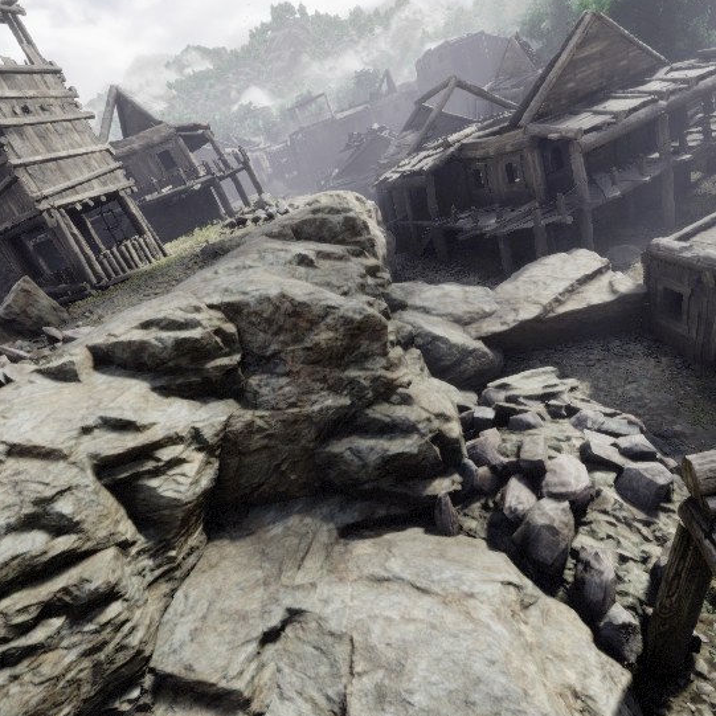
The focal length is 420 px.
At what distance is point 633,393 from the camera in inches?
465

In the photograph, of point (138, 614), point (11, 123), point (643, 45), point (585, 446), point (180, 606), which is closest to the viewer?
point (138, 614)

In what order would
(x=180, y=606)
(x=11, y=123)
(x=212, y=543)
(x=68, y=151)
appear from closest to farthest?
(x=180, y=606)
(x=212, y=543)
(x=11, y=123)
(x=68, y=151)

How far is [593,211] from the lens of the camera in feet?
67.5

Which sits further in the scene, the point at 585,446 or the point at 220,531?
the point at 585,446

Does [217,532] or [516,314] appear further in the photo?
[516,314]

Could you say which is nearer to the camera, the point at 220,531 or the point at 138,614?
the point at 138,614

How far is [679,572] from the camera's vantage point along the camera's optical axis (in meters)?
5.22

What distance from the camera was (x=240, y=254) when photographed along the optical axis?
39.9 feet

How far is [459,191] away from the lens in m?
23.5

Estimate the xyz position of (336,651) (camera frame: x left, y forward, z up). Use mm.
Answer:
(345, 6541, -4607)

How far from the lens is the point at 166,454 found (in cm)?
676

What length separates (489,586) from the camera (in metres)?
7.05

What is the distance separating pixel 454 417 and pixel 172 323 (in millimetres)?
6543

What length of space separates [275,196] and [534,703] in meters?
45.8

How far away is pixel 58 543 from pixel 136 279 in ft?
34.2

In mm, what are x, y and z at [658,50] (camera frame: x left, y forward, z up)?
(-19232, 28772, 19728)

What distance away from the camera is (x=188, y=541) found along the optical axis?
716 cm

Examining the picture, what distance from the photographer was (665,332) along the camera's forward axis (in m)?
13.1

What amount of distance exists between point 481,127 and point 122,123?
75.5 feet

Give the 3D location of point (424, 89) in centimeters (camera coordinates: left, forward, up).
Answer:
(-947, 6317, 3914)

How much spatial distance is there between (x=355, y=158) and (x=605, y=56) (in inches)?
866

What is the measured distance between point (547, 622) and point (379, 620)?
2.67 metres
